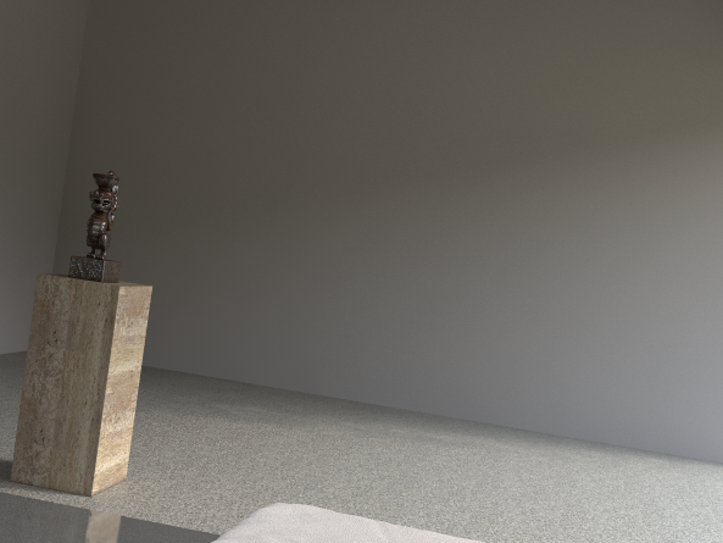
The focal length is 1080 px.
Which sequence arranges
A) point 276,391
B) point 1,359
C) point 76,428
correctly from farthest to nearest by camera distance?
point 276,391, point 1,359, point 76,428

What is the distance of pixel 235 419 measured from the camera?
18.0ft

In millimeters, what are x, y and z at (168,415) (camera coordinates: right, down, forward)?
(-952, 712, 5286)

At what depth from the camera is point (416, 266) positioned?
6866 millimetres

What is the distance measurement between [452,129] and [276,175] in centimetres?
116

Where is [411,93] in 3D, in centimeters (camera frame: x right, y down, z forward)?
(31, -112, 688)

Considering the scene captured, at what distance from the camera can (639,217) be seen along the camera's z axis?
6.69 meters

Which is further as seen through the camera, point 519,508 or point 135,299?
point 519,508

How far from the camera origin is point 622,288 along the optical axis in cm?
670

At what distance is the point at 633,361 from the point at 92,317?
410cm

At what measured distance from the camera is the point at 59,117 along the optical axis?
6.97m

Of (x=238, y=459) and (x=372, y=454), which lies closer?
(x=238, y=459)

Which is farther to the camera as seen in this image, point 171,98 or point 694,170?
point 171,98

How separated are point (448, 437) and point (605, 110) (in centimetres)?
228

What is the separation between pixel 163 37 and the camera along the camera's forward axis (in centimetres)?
710

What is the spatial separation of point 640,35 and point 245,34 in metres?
2.46

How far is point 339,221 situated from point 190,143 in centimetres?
112

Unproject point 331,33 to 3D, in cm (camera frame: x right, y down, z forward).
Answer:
(-20, -152, 695)

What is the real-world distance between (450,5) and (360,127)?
0.94 m

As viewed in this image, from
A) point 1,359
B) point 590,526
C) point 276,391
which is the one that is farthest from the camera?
point 276,391

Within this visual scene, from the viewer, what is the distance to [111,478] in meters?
3.65

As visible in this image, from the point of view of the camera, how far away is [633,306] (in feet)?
21.9

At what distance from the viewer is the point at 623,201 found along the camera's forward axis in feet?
22.0
